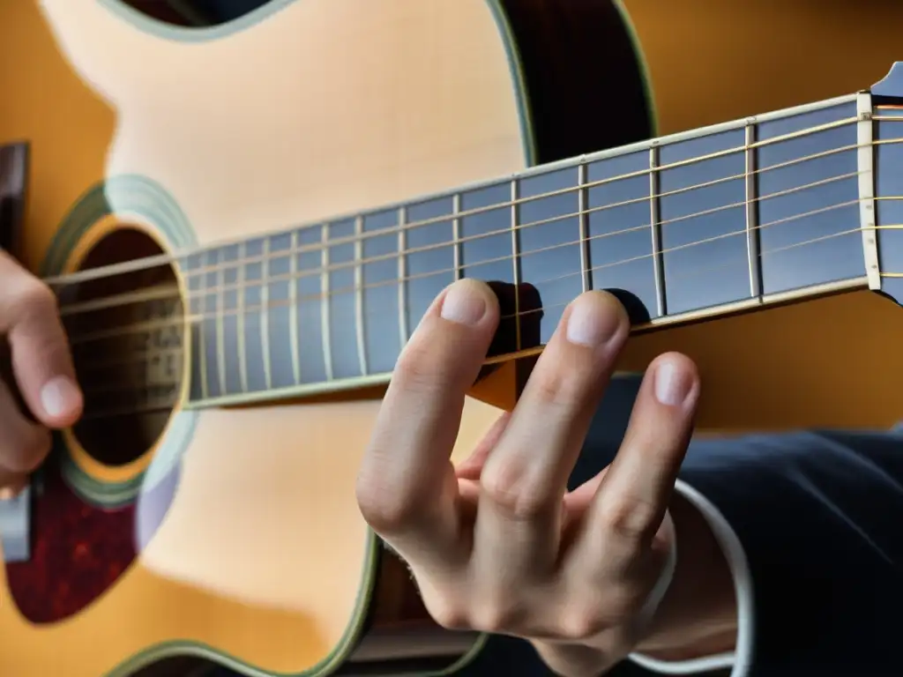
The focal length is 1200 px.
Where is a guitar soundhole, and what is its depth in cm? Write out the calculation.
Position in the image: (126, 346)
Endpoints: (123, 464), (128, 227)
Span in the image = √((128 − 123)² + (464 − 227)²) = 237 px
Real span ≈ 10.0 cm
Distance from the camera = focal length × real span ÷ span in the image = 1200 × 10.0 ÷ 237 = 50.6 cm
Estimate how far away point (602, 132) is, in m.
0.410
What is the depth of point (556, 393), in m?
0.353
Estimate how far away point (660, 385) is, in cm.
35.0
